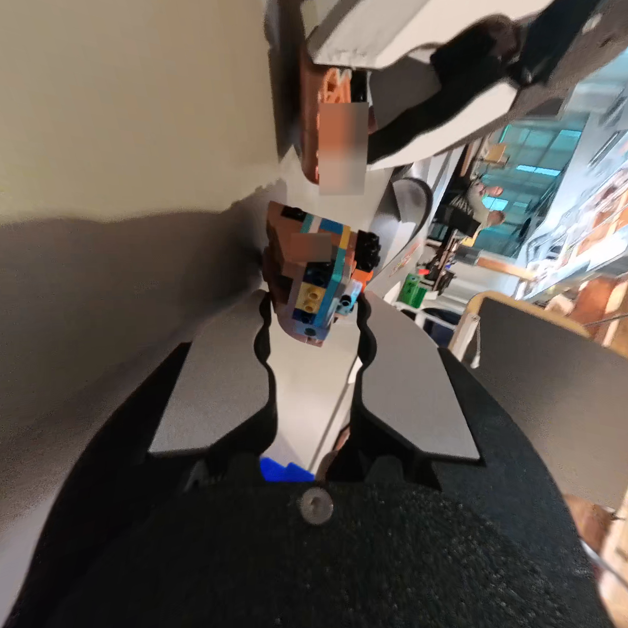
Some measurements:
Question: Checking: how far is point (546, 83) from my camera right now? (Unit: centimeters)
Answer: 12.8 centimeters

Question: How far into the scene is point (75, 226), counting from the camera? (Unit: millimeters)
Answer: 69 millimeters

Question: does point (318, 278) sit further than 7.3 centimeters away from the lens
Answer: yes

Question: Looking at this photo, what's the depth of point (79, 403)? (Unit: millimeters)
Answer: 87 millimeters

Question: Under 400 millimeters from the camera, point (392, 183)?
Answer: yes

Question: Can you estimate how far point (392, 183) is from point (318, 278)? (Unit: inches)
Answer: 8.7 inches

